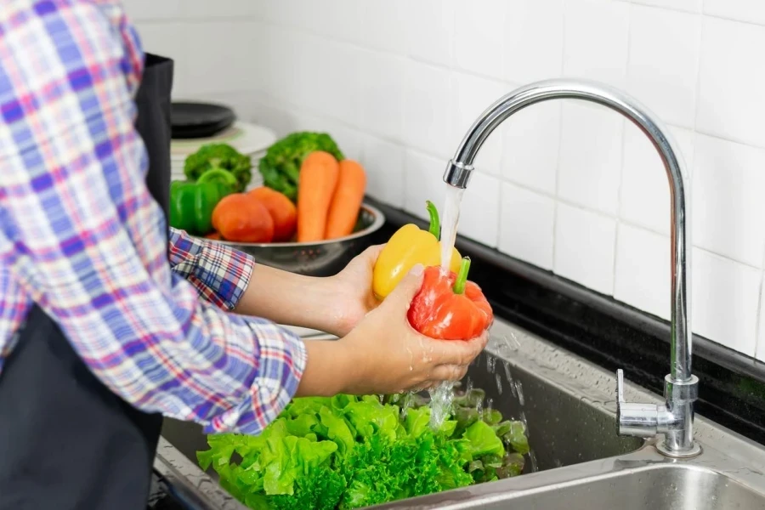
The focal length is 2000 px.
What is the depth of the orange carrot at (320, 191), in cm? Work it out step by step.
Edges: (322, 150), (307, 242)
Actual size ≈ 10.3 cm
Size in the image = √((322 - 307)² + (242 - 150)²) = 93 px
Depth = focal length · actual size / size in the image = 2000 · 10.3 / 93 = 221.5 cm
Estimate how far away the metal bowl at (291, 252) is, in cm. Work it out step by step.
Edges: (233, 247), (380, 211)
Actual size ≈ 16.1 cm
Size in the image = √((380 - 233)² + (247 - 211)²) = 151 px
Depth = focal length · actual size / size in the image = 2000 · 16.1 / 151 = 213.2 cm
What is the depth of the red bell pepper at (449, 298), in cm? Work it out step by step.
Edges: (407, 312), (492, 311)
Actual size ≈ 7.3 cm
Size in the image = √((492 - 407)² + (312 - 311)²) = 85 px
Depth = focal length · actual size / size in the image = 2000 · 7.3 / 85 = 171.8 cm
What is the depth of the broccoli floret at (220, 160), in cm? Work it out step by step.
Edges: (185, 158), (252, 174)
Actual size ≈ 7.9 cm
Size in the image = √((252 - 185)² + (174 - 158)²) = 69 px
Depth = focal length · actual size / size in the image = 2000 · 7.9 / 69 = 229.0 cm
